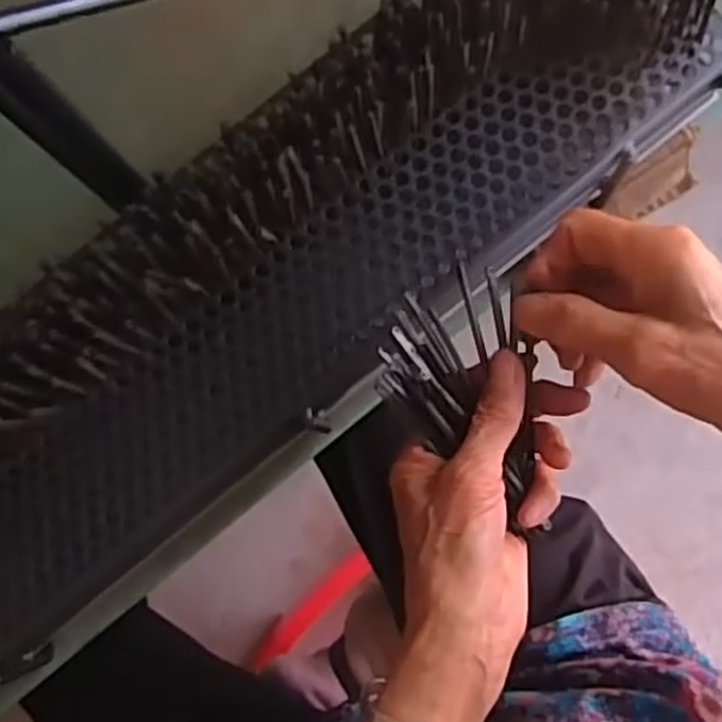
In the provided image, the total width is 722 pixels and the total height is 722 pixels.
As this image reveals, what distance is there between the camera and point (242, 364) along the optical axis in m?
0.435

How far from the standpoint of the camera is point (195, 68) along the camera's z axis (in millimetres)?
541

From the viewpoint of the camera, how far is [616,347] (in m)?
0.325

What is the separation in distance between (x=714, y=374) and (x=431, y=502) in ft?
0.426

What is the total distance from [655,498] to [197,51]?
2.782 ft

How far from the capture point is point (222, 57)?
542mm

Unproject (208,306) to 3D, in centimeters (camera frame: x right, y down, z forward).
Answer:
(-7.9, -2.7, 44.5)

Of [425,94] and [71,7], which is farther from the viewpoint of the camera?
[425,94]

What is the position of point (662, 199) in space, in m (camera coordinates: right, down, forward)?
(0.193, -0.101, 0.506)

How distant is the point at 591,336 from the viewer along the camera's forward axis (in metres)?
0.332

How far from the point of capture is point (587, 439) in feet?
3.660

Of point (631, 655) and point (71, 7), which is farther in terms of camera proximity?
point (631, 655)

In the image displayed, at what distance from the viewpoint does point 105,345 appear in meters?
0.416

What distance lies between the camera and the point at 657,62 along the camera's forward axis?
43.3cm

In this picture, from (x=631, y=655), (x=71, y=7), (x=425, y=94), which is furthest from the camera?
(x=631, y=655)

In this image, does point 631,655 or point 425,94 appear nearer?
point 425,94

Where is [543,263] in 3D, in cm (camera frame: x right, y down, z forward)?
(8.4, -4.3, 36.2)

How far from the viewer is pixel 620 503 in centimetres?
110.0

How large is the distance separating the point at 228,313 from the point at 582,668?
0.984 ft

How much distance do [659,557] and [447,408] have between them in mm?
837

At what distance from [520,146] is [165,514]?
0.891 ft

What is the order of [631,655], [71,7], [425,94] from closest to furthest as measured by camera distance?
[71,7] → [425,94] → [631,655]

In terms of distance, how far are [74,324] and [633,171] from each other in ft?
1.105
